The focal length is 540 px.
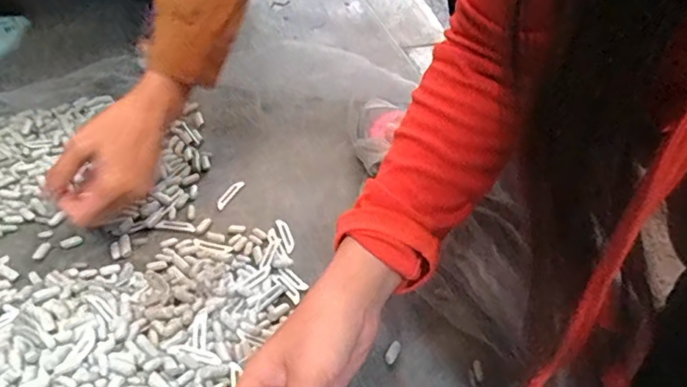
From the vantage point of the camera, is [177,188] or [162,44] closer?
[162,44]

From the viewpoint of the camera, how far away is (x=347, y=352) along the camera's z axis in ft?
1.096

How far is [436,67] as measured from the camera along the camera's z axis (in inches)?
14.87

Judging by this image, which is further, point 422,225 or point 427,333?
point 427,333

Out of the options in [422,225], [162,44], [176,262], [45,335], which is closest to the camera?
[422,225]

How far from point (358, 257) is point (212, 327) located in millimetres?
160

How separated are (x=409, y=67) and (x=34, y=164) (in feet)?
1.565

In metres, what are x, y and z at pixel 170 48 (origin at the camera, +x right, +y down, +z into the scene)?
(-0.150, -0.126, 0.470)

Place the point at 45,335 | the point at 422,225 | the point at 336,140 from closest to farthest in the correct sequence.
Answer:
1. the point at 422,225
2. the point at 45,335
3. the point at 336,140

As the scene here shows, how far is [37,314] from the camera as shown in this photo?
43.5cm

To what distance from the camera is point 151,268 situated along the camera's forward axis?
0.518 m

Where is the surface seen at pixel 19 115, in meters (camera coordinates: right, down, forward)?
(-0.372, -0.090, 0.626)

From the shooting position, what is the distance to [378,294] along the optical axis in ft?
1.188

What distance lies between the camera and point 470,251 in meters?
0.476

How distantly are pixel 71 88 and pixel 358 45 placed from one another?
37.9 centimetres

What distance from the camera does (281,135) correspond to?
639mm

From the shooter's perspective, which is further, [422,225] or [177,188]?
[177,188]

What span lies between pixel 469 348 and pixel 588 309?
0.240 metres

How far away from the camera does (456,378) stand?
0.466 metres

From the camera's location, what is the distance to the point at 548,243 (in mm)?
447

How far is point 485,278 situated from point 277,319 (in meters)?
0.185

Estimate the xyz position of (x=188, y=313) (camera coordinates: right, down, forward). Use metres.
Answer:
(-0.125, 0.096, 0.443)

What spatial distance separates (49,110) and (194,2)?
0.277 m
